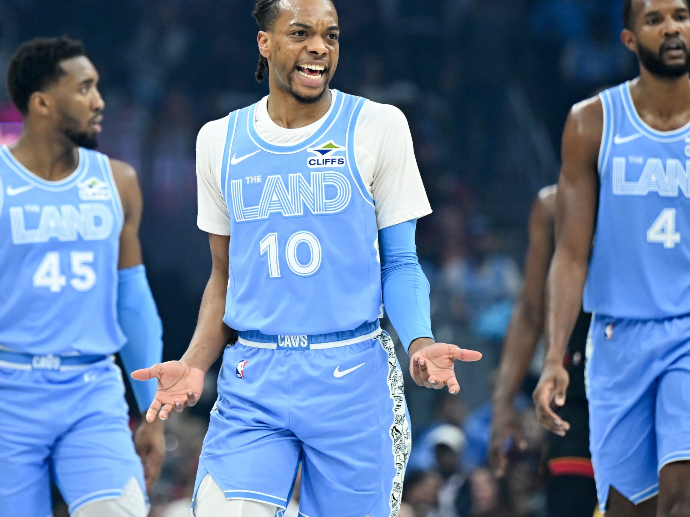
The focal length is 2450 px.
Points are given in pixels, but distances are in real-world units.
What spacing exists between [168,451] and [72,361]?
10528 millimetres

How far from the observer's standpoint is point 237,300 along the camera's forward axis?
24.0ft

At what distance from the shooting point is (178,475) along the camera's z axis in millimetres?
18539

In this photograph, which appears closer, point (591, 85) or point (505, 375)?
point (505, 375)

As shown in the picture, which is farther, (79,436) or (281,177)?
(79,436)

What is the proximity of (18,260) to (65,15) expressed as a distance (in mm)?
17939

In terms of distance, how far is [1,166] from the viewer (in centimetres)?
984

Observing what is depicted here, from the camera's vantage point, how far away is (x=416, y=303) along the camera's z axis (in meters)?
7.14

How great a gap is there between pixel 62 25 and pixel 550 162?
238 inches

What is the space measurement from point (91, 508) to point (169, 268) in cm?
1481

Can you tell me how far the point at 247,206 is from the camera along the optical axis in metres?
7.29

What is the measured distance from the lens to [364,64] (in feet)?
86.3

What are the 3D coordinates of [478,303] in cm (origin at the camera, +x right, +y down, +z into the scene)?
(118, 40, 2159)

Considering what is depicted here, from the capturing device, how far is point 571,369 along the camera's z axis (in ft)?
37.5

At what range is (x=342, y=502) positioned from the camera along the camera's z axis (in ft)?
23.3

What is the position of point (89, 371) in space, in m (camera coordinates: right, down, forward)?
(-1.00, 0.44, 9.63)

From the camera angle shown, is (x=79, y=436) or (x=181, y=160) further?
(x=181, y=160)

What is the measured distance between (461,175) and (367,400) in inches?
714

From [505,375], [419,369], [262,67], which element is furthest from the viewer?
[505,375]

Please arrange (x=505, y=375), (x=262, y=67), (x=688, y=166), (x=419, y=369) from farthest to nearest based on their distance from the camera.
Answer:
(x=505, y=375) → (x=688, y=166) → (x=262, y=67) → (x=419, y=369)

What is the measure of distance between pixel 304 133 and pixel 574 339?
435 cm

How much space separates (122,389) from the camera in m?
9.79

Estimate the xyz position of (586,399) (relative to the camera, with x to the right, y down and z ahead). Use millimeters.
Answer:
(1120, 655, 11362)
